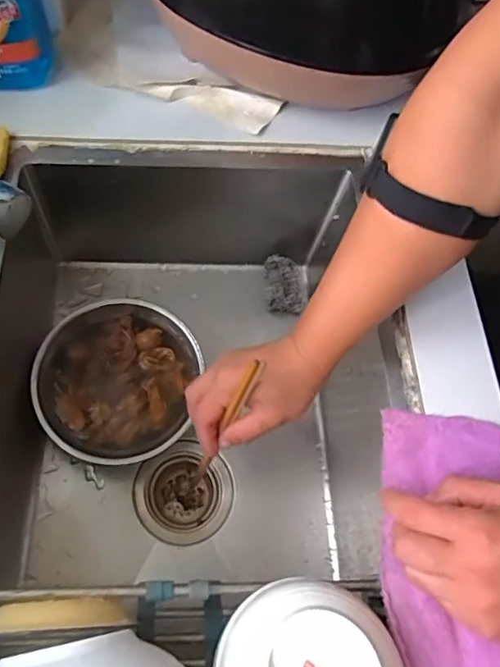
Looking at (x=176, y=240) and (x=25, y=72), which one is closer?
(x=25, y=72)

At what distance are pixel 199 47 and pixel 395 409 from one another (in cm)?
41.9

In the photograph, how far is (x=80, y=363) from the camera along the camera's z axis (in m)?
0.61

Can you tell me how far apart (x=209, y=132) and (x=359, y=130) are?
0.17 metres

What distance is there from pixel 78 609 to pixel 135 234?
16.56 inches

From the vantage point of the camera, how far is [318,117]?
0.60m

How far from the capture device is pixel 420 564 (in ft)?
1.30

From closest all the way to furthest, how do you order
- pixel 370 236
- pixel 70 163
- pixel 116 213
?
pixel 370 236 < pixel 70 163 < pixel 116 213

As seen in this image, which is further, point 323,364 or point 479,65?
point 323,364

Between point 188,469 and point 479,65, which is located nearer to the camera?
point 479,65

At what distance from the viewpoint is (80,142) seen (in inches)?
21.88

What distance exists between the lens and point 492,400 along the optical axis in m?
0.49

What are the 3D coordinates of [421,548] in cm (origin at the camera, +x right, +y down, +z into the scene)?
(11.6, 14.5, 39.8)

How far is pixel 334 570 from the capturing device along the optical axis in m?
0.60

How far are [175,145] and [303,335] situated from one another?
0.854ft

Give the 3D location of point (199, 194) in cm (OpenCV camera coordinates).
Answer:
(-6.1, -16.6, 61.6)

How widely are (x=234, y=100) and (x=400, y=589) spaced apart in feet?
1.62

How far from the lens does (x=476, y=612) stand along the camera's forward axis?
1.246 ft

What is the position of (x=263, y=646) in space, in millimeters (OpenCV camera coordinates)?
(6, 201, 370)

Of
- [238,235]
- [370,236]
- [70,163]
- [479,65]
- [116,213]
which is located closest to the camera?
[479,65]

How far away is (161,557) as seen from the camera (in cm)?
58.2

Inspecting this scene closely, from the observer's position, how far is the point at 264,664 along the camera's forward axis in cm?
36.2

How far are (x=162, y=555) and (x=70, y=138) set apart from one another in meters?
0.46
